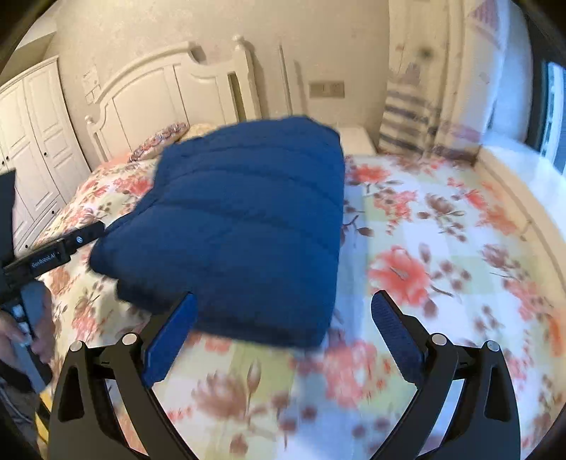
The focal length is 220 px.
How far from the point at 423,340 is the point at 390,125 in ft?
2.755

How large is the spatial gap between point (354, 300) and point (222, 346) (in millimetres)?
132

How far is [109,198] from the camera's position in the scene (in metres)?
0.409

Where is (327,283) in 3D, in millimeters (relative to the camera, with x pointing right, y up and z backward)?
(29, -34, -145)

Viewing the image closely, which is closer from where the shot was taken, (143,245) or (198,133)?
(143,245)

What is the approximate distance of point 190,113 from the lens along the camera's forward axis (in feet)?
3.414

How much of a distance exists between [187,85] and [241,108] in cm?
35.9

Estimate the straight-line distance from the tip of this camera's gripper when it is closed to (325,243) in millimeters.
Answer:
53

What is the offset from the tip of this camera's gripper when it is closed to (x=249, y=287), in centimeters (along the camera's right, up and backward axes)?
(-2.3, 0.4, -0.2)

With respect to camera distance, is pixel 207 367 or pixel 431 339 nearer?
pixel 431 339

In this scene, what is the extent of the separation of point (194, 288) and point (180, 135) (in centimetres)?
108.6

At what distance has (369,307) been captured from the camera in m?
0.187

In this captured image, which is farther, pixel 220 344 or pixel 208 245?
pixel 220 344

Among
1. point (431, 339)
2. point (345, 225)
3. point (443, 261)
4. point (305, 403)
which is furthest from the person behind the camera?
point (345, 225)

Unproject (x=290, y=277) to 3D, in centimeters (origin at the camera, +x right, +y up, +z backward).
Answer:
(0.4, -2.7, -13.6)

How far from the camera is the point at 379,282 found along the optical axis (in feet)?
0.670

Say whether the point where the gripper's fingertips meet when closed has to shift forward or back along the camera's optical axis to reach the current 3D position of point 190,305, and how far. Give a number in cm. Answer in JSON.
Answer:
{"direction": "back", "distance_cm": 3.2}

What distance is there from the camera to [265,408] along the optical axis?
134 millimetres

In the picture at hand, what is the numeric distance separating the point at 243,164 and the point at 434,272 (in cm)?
22.9

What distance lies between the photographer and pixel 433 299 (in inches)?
6.92

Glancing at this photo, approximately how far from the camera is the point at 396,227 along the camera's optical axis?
25.5 centimetres

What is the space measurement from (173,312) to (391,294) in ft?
0.625

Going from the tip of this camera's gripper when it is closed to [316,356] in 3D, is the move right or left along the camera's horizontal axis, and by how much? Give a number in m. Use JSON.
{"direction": "right", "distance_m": 0.025}

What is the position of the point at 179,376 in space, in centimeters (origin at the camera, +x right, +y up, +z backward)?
(-10.0, -13.4, -15.6)

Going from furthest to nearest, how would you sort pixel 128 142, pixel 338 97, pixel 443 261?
pixel 128 142 → pixel 338 97 → pixel 443 261

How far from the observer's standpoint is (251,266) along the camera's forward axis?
0.135 meters

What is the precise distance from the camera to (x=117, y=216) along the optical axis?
1.295 ft
